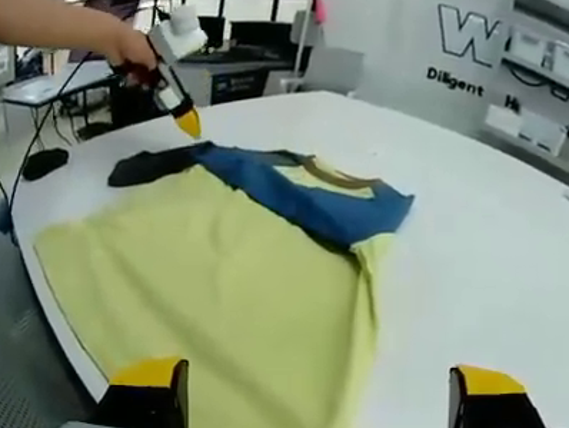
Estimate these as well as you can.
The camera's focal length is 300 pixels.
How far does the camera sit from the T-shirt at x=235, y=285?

255 millimeters

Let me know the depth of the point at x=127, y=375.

82 millimeters

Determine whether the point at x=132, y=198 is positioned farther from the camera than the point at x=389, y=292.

yes

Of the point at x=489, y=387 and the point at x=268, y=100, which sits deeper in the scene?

the point at x=268, y=100

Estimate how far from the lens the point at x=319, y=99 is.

1037 millimeters

